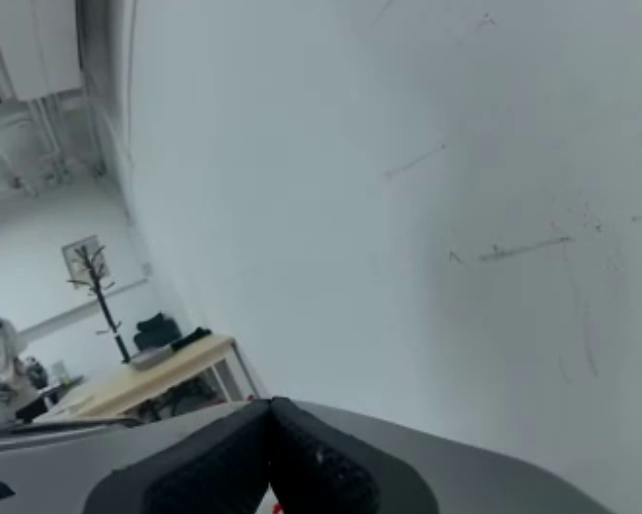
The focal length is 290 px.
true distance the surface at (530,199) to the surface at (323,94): 28.8 cm
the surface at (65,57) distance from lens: 120.0 cm
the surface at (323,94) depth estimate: 38.4 cm
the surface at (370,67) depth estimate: 31.6 cm
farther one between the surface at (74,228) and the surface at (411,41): the surface at (74,228)
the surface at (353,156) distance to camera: 39.4 cm
